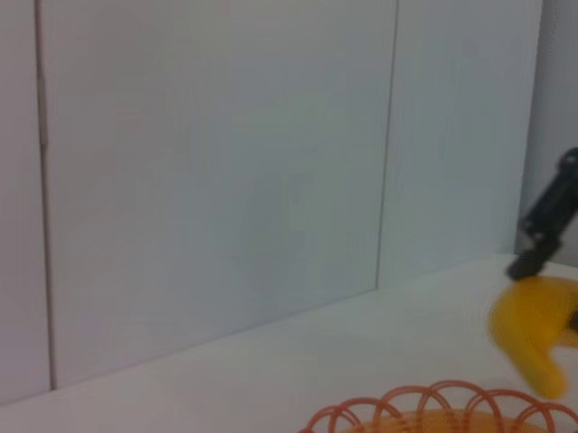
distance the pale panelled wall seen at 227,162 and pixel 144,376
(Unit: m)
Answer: 0.187 metres
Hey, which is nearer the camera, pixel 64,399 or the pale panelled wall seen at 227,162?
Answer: Pixel 64,399
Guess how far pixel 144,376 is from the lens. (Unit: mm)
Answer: 433 millimetres
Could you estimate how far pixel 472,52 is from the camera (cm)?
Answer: 70.7 centimetres
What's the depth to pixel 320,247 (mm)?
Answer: 574 millimetres
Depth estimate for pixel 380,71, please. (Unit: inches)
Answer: 23.3 inches
